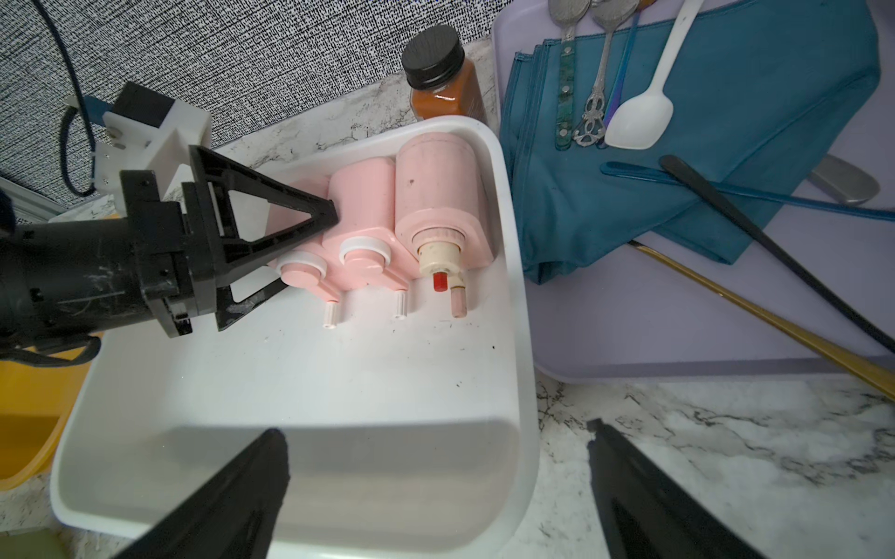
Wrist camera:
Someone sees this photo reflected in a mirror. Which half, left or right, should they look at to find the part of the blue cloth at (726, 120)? Left
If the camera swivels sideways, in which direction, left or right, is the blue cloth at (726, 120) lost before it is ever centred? Left
